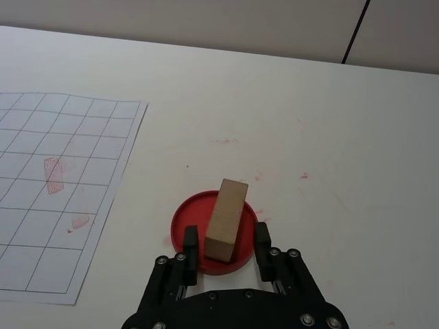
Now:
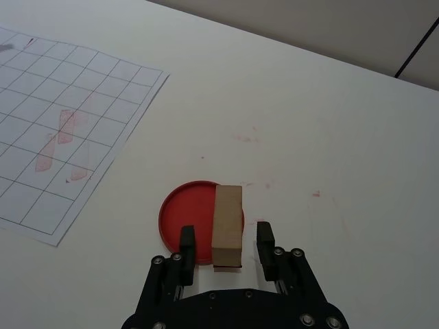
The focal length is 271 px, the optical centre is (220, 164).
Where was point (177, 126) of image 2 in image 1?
[169, 150]
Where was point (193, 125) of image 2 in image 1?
[184, 146]
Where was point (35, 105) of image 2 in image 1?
[14, 161]
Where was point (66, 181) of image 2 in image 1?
[68, 231]
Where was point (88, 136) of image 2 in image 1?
[80, 179]
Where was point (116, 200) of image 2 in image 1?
[128, 237]
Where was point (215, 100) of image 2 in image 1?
[199, 118]
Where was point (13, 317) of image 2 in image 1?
out of view
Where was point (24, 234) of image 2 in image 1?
[34, 299]
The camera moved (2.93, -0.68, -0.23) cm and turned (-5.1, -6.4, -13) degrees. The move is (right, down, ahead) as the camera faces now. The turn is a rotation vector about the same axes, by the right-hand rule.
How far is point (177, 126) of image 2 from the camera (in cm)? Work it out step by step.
Same point in image 1: (169, 150)
Lens distortion: small
With the camera's turn undone = (169, 150) rotated by (5.1, 6.4, 13) degrees = (206, 118)
Disparity in x = 206 - 177 = 29 px
Pixels from centre = 206 - 220 = -14 px
Depth = (focal length × move right - pixels from centre × move ahead) / disparity = (271 × 2.93 - (-14) × (-0.23)) / 29 = (794.03 - 3.22) / 29 = 790.81 / 29 = 27.3 cm
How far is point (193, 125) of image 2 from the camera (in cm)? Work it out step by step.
Same point in image 1: (184, 146)
Lens distortion: small
With the camera's turn undone = (184, 146) rotated by (5.1, 6.4, 13) degrees = (222, 118)
Disparity in x = 222 - 193 = 29 px
Pixels from centre = 222 - 220 = 2 px
Depth = (focal length × move right - pixels from centre × move ahead) / disparity = (271 × 2.93 - 2 × (-0.23)) / 29 = (794.03 - (-0.46)) / 29 = 794.49 / 29 = 27.4 cm
